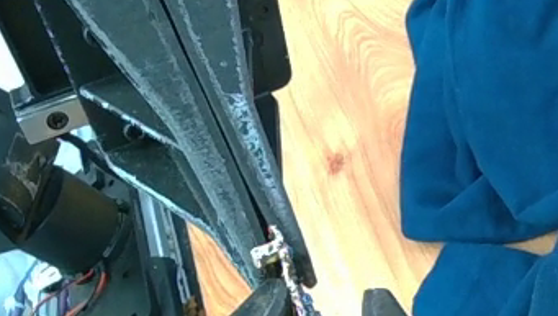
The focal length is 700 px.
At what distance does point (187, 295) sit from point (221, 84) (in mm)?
317

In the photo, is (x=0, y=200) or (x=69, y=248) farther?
(x=69, y=248)

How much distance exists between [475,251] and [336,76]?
19.2cm

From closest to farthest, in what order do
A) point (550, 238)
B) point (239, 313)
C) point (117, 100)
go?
point (239, 313), point (117, 100), point (550, 238)

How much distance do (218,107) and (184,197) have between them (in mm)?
37

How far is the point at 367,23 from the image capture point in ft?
1.590

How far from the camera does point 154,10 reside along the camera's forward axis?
0.508 ft

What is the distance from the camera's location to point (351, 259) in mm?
380

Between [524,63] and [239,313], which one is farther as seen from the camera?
[524,63]

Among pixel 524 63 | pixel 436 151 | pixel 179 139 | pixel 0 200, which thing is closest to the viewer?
pixel 179 139

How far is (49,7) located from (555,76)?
23.6 cm

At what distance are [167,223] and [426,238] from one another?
214 millimetres

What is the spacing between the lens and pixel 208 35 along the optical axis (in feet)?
0.509

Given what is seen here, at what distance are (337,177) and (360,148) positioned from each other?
2.3 cm

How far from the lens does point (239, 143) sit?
0.151 meters

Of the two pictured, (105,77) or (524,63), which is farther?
(524,63)

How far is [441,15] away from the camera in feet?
1.342

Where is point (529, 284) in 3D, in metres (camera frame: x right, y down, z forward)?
(0.094, 0.047, 0.251)

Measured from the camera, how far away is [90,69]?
0.188 metres

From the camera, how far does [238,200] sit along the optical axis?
148mm

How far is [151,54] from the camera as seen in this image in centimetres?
15.3

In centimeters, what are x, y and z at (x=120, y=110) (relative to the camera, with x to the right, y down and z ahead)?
(-3.8, -1.1, 17.9)

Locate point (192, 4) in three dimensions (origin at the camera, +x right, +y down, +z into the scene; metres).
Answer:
(-0.018, -0.033, 0.156)
